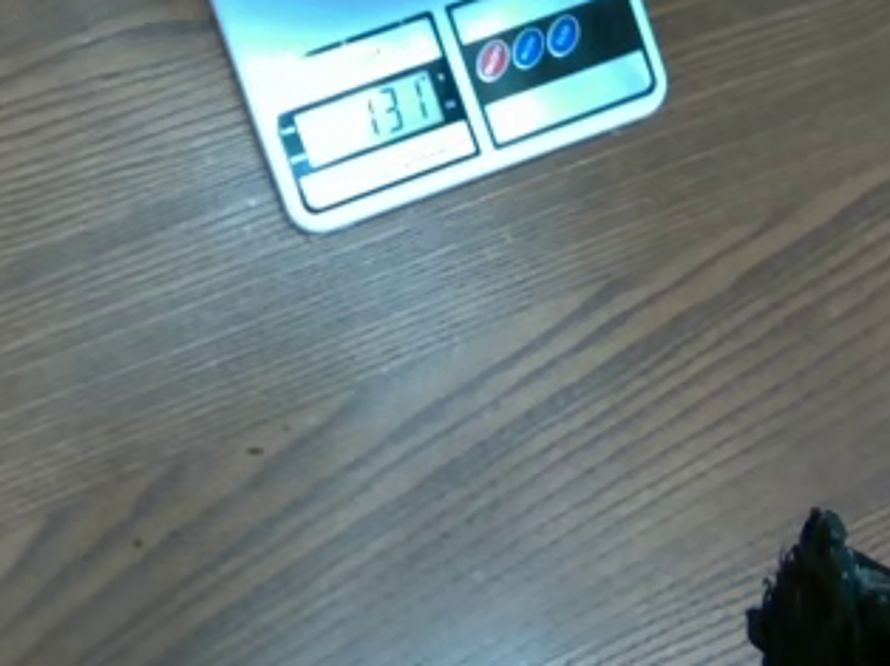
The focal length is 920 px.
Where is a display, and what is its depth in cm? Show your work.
Pixel: (384, 114)
Opposite edges: (305, 142), (438, 94)
Apparent span = sqrt((438 - 305)**2 + (142 - 94)**2) = 141 px
True span ~ 5.2 cm
Depth = focal length * true span / apparent span = 920 * 5.2 / 141 = 33.9 cm
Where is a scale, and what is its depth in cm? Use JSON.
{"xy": [452, 63], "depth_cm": 33.9}
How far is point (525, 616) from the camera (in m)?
0.340
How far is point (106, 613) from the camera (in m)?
0.329
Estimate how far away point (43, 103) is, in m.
0.344
